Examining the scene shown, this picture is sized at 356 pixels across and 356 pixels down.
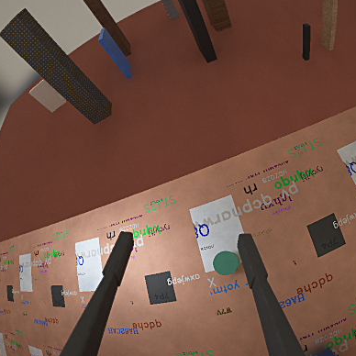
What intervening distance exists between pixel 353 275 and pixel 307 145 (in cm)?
24.0

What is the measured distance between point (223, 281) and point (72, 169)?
205.6cm

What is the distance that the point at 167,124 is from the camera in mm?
1729

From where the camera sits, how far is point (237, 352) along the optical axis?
252mm

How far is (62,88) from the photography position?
163.5 cm

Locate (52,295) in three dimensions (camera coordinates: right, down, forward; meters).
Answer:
(-0.314, 0.299, 0.421)

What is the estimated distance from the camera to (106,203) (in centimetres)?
166.2

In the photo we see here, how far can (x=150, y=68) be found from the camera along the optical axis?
2.169 m

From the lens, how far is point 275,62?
5.103ft

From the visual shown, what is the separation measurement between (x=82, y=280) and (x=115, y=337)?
146 millimetres

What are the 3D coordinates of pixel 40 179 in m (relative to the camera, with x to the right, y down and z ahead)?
(-1.640, 0.045, 2.203)

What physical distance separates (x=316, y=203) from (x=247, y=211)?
4.61 inches

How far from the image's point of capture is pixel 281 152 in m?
0.349

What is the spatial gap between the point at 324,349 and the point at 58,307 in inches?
21.72

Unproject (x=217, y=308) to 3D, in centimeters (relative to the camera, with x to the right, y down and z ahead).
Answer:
(6.0, 21.0, 29.5)

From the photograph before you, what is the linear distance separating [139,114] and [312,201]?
1825 millimetres

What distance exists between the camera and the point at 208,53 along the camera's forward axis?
1749 millimetres

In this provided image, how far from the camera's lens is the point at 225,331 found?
27.4cm
